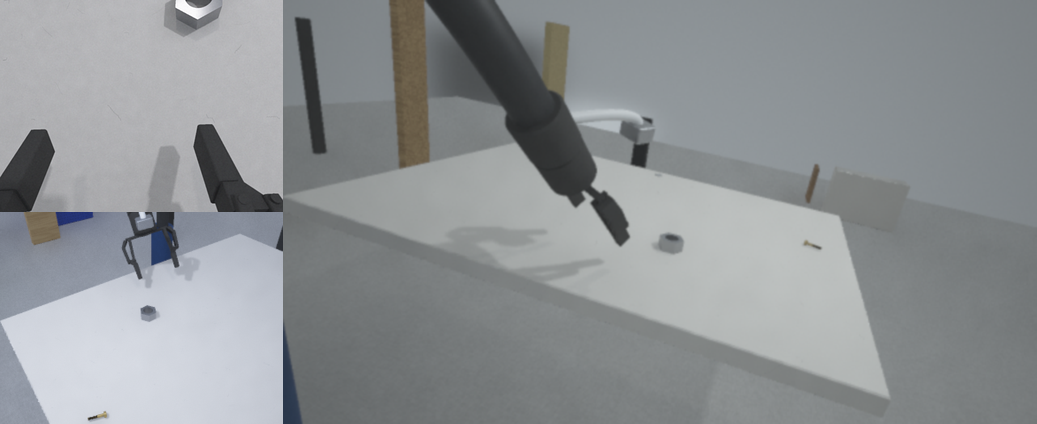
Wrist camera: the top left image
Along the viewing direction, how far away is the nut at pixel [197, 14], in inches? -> about 6.8 inches
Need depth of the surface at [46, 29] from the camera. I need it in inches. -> about 8.9 inches
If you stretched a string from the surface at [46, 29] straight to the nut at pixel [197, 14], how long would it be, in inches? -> about 6.3 inches
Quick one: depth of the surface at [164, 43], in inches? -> about 7.8 inches
